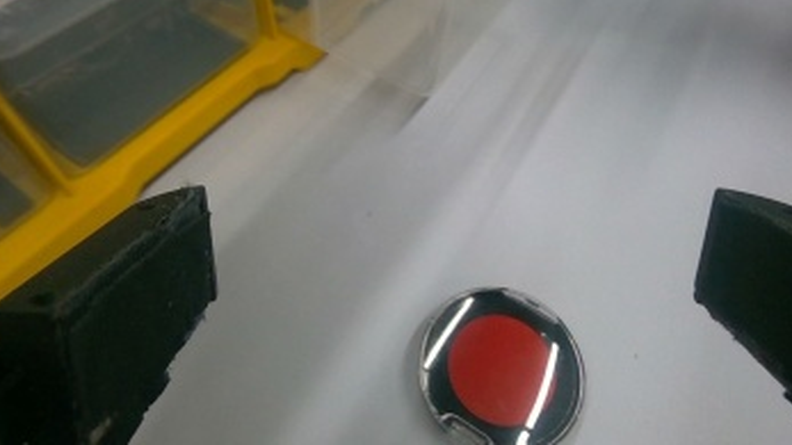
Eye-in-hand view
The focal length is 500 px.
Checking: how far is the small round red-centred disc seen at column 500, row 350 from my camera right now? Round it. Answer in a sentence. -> The distance between the lens and the small round red-centred disc seen at column 500, row 350 is 19 cm.
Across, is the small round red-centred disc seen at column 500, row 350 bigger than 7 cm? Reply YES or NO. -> NO
